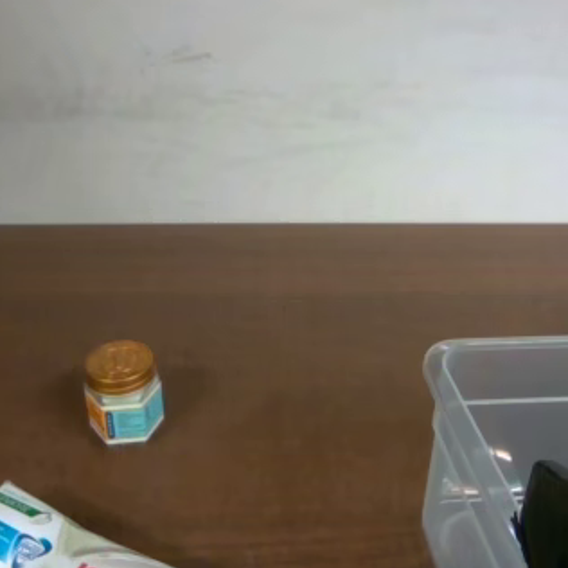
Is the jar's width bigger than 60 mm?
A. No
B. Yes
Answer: A
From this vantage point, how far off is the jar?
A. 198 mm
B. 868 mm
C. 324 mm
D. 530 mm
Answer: C
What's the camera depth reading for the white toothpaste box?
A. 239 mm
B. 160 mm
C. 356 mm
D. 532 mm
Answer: A
